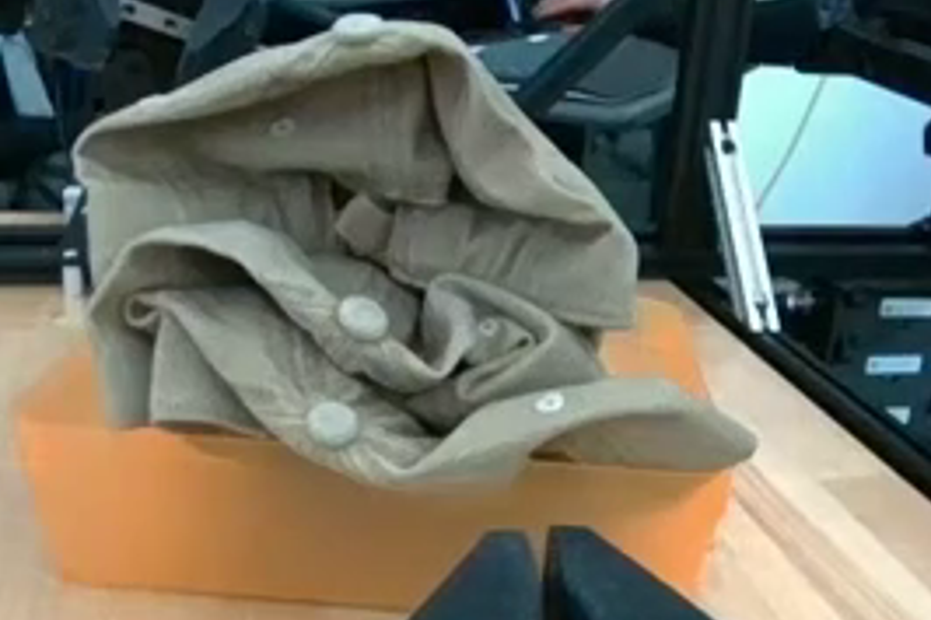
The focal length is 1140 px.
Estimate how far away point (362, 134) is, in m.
0.395
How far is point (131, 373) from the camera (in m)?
0.392
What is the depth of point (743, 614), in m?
0.423
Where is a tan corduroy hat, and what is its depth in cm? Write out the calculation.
Pixel: (362, 250)
Opposite edges: (96, 271), (627, 237)
Apparent size = sqrt((627 - 96)**2 + (271 - 237)**2) = 532 px
Real size ~ 18.0 cm
Distance = focal length * real size / apparent size = 1140 * 18.0 / 532 = 38.6 cm
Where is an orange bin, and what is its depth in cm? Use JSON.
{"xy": [173, 513], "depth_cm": 41.3}
